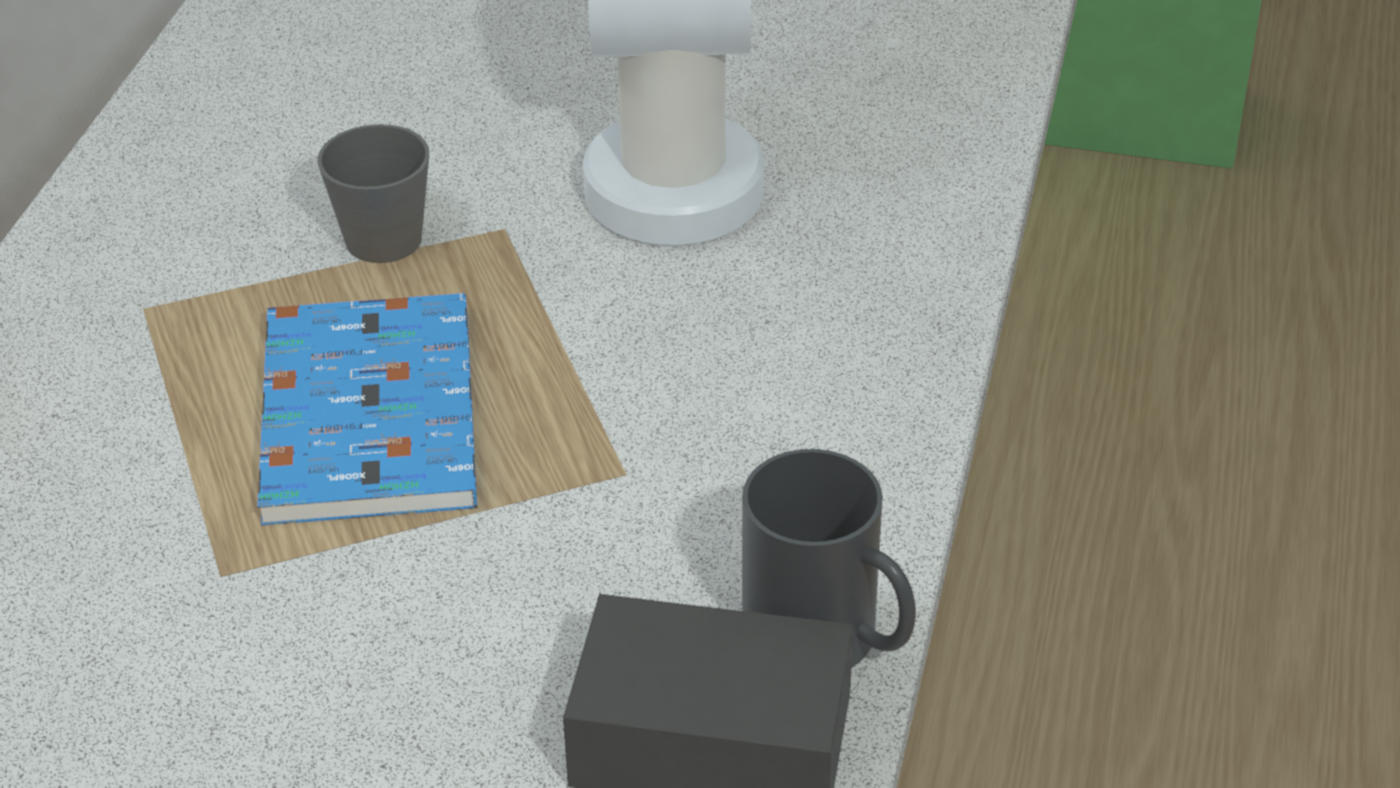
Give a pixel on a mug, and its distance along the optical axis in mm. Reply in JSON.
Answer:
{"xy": [826, 569], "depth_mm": 1355}

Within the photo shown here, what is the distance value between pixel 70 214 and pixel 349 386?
324 millimetres

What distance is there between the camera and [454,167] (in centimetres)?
181.5

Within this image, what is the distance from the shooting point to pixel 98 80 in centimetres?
288.7

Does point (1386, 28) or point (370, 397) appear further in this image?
point (1386, 28)

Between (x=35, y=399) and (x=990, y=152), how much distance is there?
28.99 inches

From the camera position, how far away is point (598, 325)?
1.670m

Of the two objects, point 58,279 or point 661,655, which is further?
point 58,279

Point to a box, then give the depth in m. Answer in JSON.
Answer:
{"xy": [706, 698], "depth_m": 1.324}

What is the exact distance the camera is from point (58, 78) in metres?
2.900

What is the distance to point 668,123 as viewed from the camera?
5.565ft

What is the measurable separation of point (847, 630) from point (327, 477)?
37.5cm

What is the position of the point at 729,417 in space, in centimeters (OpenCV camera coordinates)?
(2.0, 1.6, 159.4)

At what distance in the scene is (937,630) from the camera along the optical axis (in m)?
2.725

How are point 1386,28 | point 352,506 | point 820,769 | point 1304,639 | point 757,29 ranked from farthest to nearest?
point 1386,28 > point 1304,639 > point 757,29 > point 352,506 > point 820,769

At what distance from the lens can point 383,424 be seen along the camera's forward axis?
5.137ft

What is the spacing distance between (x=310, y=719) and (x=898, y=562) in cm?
37.8

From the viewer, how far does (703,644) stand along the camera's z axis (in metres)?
1.355

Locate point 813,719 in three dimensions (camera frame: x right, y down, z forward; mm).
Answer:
(63, 181, 1312)
